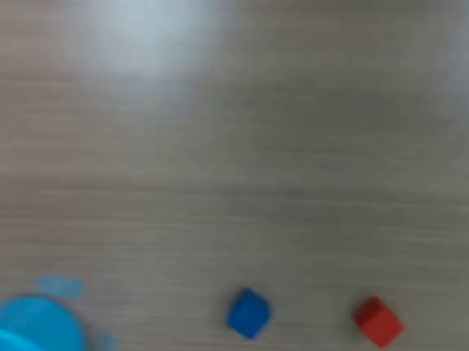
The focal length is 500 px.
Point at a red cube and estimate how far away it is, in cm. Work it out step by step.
Location: (378, 322)
Endpoints: (362, 306), (394, 338)
Size in the image = √((394 - 362)² + (338 - 306)²) = 45 px
Actual size ≈ 3.6 cm
Distance from the camera = focal length · actual size / size in the image = 500 · 3.6 / 45 = 40.0 cm
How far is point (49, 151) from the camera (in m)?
0.38
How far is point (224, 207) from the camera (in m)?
0.39
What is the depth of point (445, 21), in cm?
36.7
